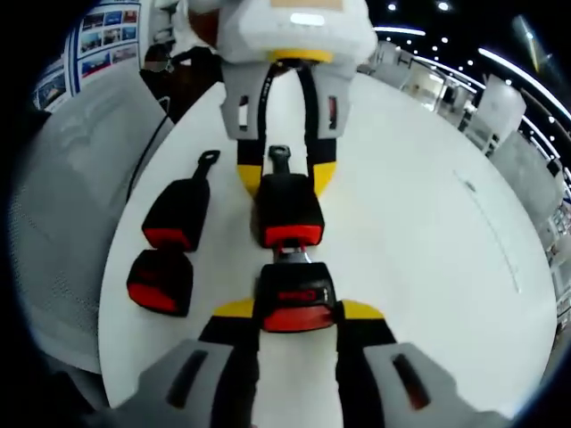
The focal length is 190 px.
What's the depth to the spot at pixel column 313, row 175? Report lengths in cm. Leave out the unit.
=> 16.2
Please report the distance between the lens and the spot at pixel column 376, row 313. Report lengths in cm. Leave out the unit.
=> 8.2
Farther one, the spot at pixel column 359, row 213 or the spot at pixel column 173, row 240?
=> spot at pixel column 359, row 213
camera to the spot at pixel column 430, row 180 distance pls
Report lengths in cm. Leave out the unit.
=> 25.2
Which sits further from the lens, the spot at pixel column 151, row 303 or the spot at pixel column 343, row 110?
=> spot at pixel column 343, row 110
